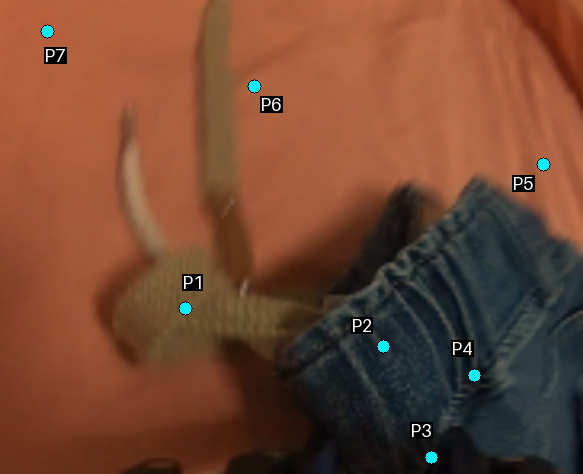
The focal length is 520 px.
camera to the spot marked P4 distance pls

14 centimeters

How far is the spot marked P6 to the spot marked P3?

22 centimeters

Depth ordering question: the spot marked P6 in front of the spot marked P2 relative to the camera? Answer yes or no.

no

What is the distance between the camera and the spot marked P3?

13 centimeters

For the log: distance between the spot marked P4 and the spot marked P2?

3 centimeters

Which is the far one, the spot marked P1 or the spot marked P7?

the spot marked P7

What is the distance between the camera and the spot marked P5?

46 centimeters

